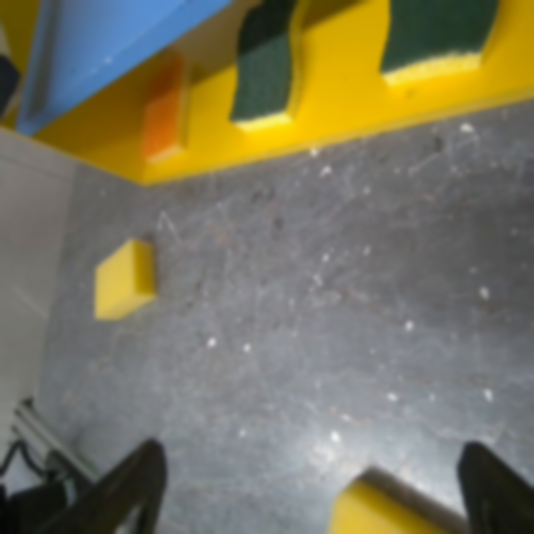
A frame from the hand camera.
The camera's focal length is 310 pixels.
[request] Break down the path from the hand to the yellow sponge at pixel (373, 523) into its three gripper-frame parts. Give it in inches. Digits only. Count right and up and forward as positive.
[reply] (+1.5, -4.7, +1.7)
